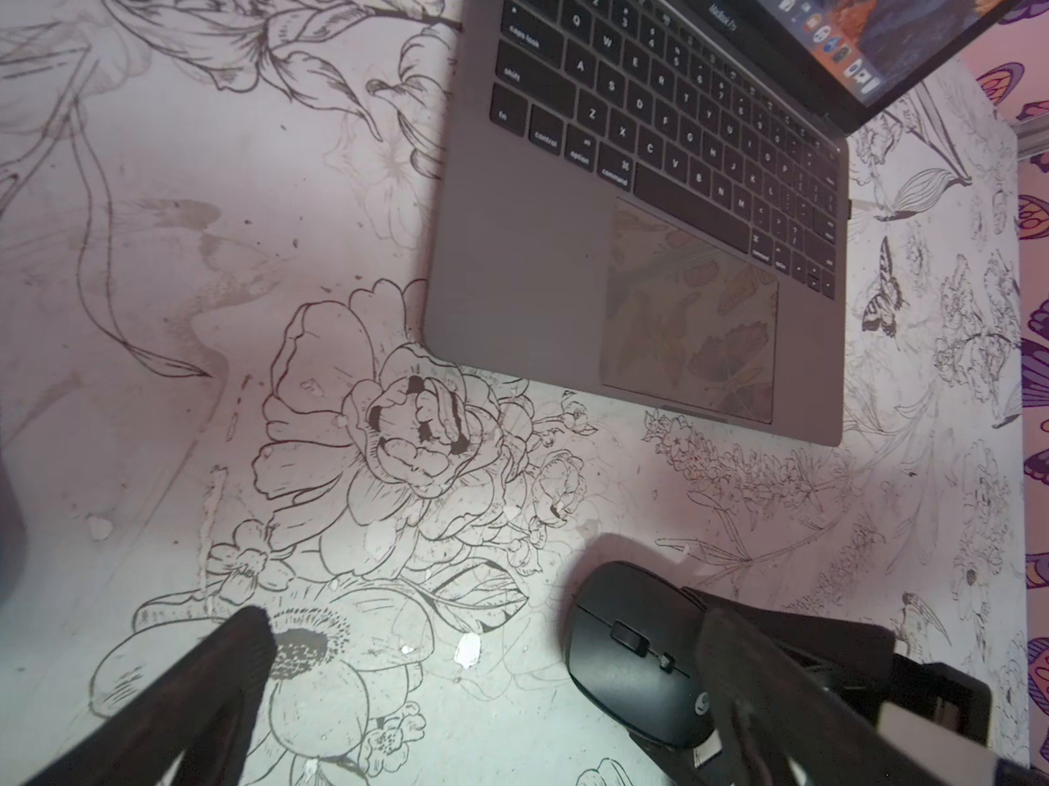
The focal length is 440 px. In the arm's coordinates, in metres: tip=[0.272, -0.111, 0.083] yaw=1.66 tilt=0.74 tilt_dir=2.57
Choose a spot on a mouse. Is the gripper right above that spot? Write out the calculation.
Mouse: pixel (634, 623)
Where the gripper would land: (388, 551)
Error right in the image ≈ 0.100 m
Error up in the image ≈ -0.036 m
Image right, in the arm's axes = (cos(yaw), sin(yaw)) = (cos(1.66), sin(1.66)) = (-0.089, 0.996)
Image up, in the arm's axes = (-sin(yaw), cos(yaw)) = (-0.996, -0.089)
Move = error right · image right + error up · image up = 0.100 · (-0.089, 0.996) + (-0.036) · (-0.996, -0.089) = (0.027, 0.103) m
Goal = tip + move = (0.272, -0.111) + (0.027, 0.103) = (0.299, -0.008) m
Distance to move = √(0.027² + 0.103²) = 0.106 m
Lined up (within 0.02 m)? 0.106 ≥ 0.02, so no
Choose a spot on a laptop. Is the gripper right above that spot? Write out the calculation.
Laptop: pixel (638, 263)
Where the gripper would land: (388, 551)
Error right in the image ≈ 0.117 m
Error up in the image ≈ 0.117 m
Image right, in the arm's axes = (cos(yaw), sin(yaw)) = (cos(1.66), sin(1.66)) = (-0.089, 0.996)
Image up, in the arm's axes = (-sin(yaw), cos(yaw)) = (-0.996, -0.089)
Move = error right · image right + error up · image up = 0.117 · (-0.089, 0.996) + 0.117 · (-0.996, -0.089) = (-0.127, 0.106) m
Goal = tip + move = (0.272, -0.111) + (-0.127, 0.106) = (0.145, -0.005) m
Distance to move = √((-0.127)² + 0.106²) = 0.165 m
Lined up (within 0.02 m)? 0.165 ≥ 0.02, so no
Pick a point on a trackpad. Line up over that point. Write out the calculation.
Trackpad: pixel (690, 301)
Where the gripper would land: (388, 551)
Error right in the image ≈ 0.156 m
Error up in the image ≈ 0.105 m
Image right, in the arm's axes = (cos(yaw), sin(yaw)) = (cos(1.66), sin(1.66)) = (-0.089, 0.996)
Image up, in the arm's axes = (-sin(yaw), cos(yaw)) = (-0.996, -0.089)
Move = error right · image right + error up · image up = 0.156 · (-0.089, 0.996) + 0.105 · (-0.996, -0.089) = (-0.118, 0.146) m
Goal = tip + move = (0.272, -0.111) + (-0.118, 0.146) = (0.154, 0.035) m
Distance to move = √((-0.118)² + 0.146²) = 0.188 m
Lined up before moving (within 0.02 m)? 0.188 ≥ 0.02, so no
